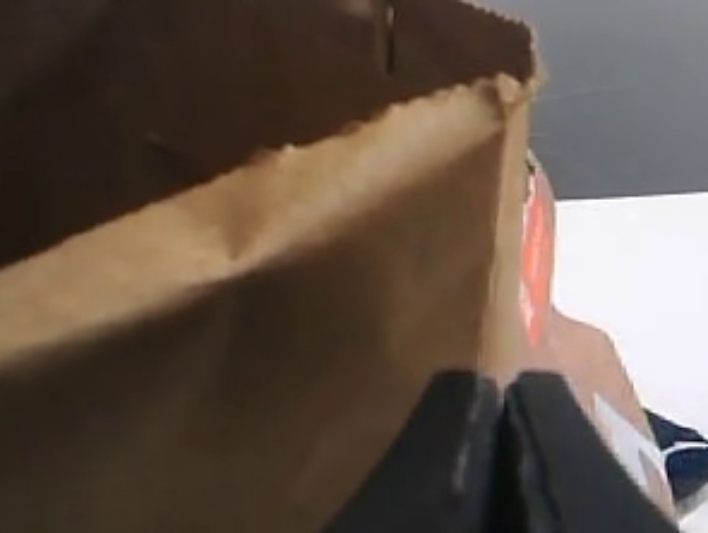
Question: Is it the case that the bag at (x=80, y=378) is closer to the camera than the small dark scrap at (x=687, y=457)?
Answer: yes

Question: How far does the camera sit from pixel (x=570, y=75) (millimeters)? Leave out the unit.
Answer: 880

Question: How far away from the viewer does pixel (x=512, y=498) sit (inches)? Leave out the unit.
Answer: 3.8

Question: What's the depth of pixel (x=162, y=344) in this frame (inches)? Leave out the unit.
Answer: 4.9

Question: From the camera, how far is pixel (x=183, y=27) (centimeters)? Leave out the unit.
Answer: 27.5

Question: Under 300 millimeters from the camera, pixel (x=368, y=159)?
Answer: yes

